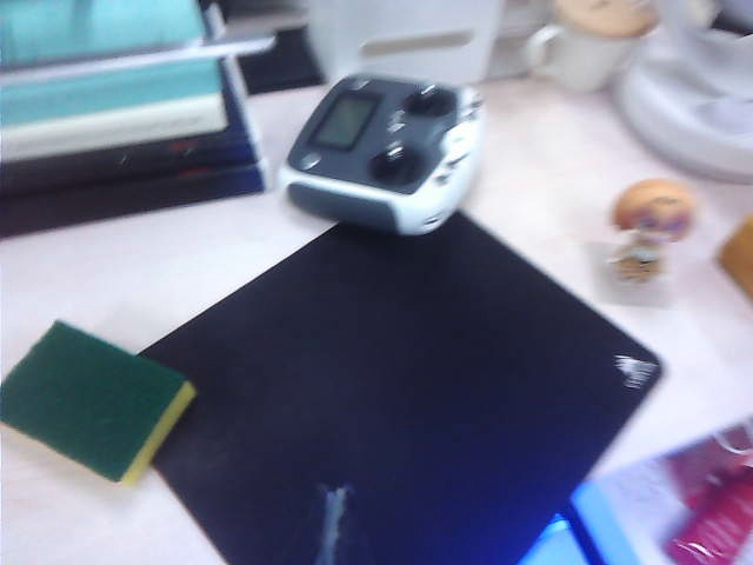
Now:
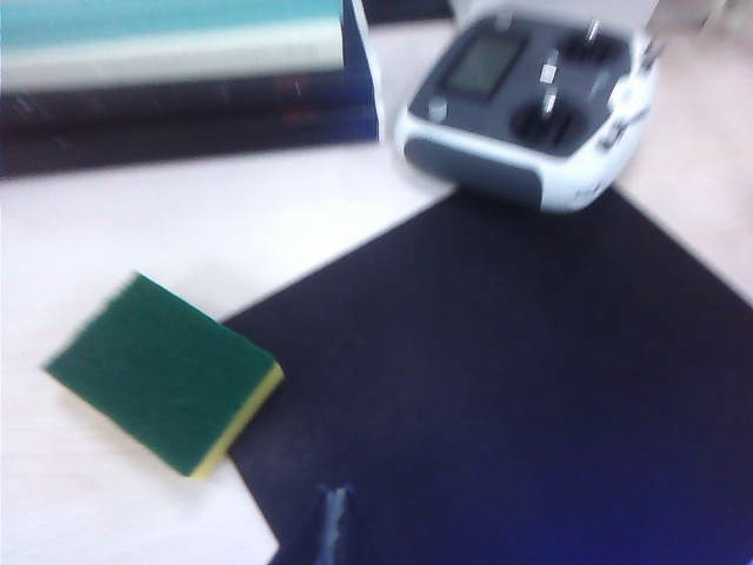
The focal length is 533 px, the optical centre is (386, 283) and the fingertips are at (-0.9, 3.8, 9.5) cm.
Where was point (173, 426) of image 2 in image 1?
[100, 443]
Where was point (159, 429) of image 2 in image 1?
[88, 446]
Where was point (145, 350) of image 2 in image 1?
[70, 383]
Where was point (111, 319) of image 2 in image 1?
[39, 362]
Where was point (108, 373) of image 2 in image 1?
[40, 406]
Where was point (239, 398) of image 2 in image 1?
[156, 413]
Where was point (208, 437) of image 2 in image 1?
[132, 448]
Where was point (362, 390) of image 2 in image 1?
[264, 397]
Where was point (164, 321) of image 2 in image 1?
[85, 358]
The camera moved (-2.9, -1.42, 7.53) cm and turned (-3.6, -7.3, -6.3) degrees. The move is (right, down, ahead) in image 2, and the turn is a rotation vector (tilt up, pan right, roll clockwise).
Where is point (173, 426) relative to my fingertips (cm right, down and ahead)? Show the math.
In image 1: (100, 443)
Lens distortion: small
Corrected for the turn = (100, 443) rotated by (3.6, 7.3, 6.3) degrees = (173, 373)
Parallax in y = 373 - 426 = -53 px
Pixels from centre = 373 - 283 = 90 px
Depth = (focal length × move down - pixels from centre × move ahead) / parallax = (533 × (-1.42) - 90 × 7.53) / (-53) = (-756.86 - 677.7) / (-53) = -1434.56 / (-53) = 27.1 cm
Right of the camera = (x - centre x) × depth / focal length = (173 - 386) × 27.1 / 533 = -10.8 cm
Down from the camera = (y - centre y) × depth / focal length = (426 - 283) × 27.1 / 533 = 7.3 cm
Offset = (right, down, depth) - fingertips = (-10.8, 7.3, 27.1) - (-0.9, 3.8, 9.5) = (-9.9, 3.5, 17.6) cm
Is that point where the fingertips would close? no
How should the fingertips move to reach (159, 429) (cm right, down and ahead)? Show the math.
In image 1: (88, 446)
Lens distortion: small
Corrected for the turn = (88, 446) rotated by (3.6, 7.3, 6.3) degrees = (162, 374)
Parallax in y = 374 - 429 = -55 px
Pixels from centre = 374 - 283 = 91 px
Depth = (focal length × move down - pixels from centre × move ahead) / parallax = (533 × (-1.42) - 91 × 7.53) / (-55) = (-756.86 - 685.23) / (-55) = -1442.09 / (-55) = 26.2 cm
Right of the camera = (x - centre x) × depth / focal length = (159 - 386) × 26.2 / 533 = -11.2 cm
Down from the camera = (y - centre y) × depth / focal length = (429 - 283) × 26.2 / 533 = 7.2 cm
Offset = (right, down, depth) - fingertips = (-11.2, 7.2, 26.2) - (-0.9, 3.8, 9.5) = (-10.3, 3.4, 16.7) cm
Is that point where the fingertips would close? no
